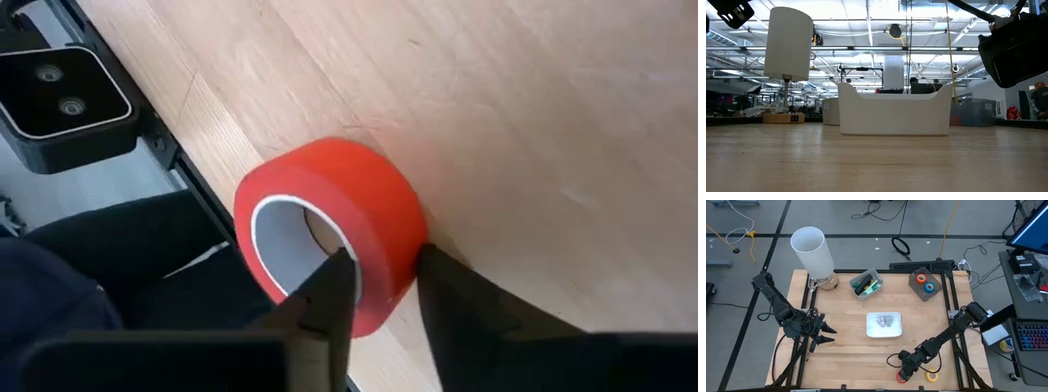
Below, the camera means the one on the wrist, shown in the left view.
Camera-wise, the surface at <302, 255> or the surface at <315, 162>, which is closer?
surface at <315, 162>

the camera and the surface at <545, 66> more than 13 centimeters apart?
no

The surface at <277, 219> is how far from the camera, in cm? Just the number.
12.7

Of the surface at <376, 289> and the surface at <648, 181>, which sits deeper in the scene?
surface at <376, 289>

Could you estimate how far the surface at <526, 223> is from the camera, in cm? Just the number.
8.2

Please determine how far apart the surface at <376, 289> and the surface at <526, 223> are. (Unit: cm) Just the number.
4.3

